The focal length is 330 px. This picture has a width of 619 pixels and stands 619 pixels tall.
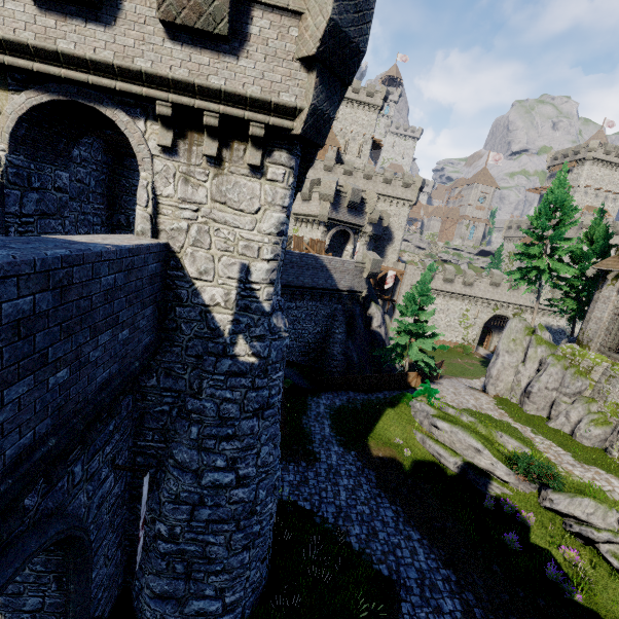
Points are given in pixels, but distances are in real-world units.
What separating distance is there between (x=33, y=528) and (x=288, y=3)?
34.4ft

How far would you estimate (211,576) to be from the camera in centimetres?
937

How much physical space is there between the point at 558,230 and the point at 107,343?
103 feet

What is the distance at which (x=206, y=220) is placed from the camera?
26.1 feet

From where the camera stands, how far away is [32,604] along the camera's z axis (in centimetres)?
713

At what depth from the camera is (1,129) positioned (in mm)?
7094

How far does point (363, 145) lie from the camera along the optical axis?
59.7m

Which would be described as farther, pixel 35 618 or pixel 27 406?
pixel 35 618

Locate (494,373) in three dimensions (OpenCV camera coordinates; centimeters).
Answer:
(1504, 525, 2707)

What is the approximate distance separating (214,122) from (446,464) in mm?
20085

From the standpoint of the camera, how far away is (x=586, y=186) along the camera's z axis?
64.2 m

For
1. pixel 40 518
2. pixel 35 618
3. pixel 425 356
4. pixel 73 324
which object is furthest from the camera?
pixel 425 356

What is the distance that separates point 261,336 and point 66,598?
7118 millimetres

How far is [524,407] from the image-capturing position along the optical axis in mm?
23990

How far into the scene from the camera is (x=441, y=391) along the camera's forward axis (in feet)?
87.8

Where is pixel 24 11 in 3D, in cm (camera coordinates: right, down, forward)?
(-553, -576, 635)

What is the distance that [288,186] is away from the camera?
803 cm

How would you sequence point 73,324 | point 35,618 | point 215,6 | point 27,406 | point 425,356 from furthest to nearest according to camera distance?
point 425,356, point 35,618, point 215,6, point 73,324, point 27,406

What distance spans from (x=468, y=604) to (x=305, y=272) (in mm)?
20333

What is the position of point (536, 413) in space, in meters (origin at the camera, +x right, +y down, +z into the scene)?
(16.16, 7.46, 23.68)

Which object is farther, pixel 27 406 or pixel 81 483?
pixel 81 483

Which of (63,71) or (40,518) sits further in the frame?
(63,71)

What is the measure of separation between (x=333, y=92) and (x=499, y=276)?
4765 cm
